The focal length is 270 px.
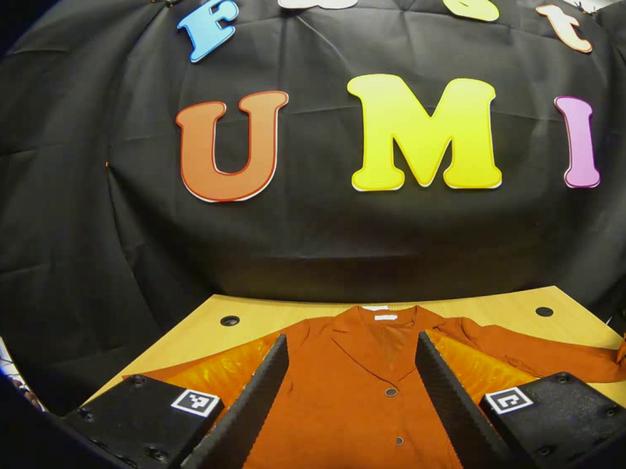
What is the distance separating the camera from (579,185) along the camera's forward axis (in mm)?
439

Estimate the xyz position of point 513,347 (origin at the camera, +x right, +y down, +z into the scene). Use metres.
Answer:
(0.422, 0.291, 0.412)

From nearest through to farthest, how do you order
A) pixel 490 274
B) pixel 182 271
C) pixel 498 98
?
pixel 498 98 → pixel 490 274 → pixel 182 271

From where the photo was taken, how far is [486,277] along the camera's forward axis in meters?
0.605

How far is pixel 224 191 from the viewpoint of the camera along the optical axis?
2.111 feet

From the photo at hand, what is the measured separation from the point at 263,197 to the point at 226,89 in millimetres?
355

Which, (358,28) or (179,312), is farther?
(179,312)

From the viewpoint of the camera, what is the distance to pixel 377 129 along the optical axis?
20.65 inches

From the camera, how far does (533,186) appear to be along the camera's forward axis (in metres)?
0.479

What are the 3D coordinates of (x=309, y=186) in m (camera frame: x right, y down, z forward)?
(-0.010, -0.125, 0.603)

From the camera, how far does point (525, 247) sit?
0.546 m

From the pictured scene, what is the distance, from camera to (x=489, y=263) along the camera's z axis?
1.919ft

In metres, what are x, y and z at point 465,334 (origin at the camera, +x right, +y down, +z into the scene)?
(0.340, 0.269, 0.501)

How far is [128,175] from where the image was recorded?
63.1 cm

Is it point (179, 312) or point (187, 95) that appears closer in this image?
point (187, 95)

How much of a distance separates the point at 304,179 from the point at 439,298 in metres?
0.510

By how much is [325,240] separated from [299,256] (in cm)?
8.3

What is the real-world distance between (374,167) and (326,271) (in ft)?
1.035

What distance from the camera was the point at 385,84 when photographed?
0.493m

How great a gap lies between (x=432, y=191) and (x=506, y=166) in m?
0.204

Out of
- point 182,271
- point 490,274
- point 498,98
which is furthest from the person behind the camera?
point 182,271

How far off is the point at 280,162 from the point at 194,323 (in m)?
0.538

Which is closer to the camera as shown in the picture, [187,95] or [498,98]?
[498,98]
